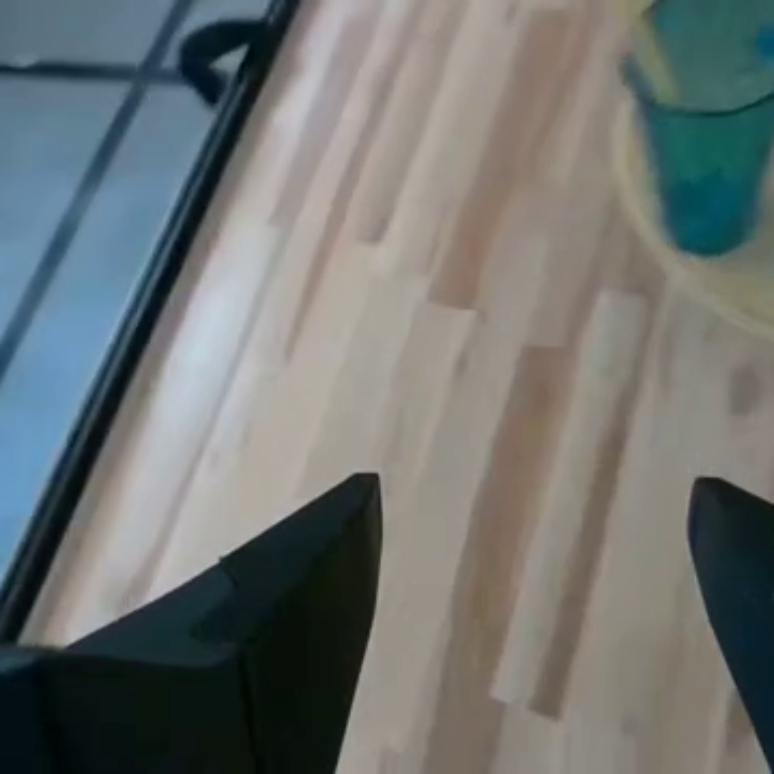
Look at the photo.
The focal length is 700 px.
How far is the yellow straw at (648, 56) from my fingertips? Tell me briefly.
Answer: Roughly 333 mm.
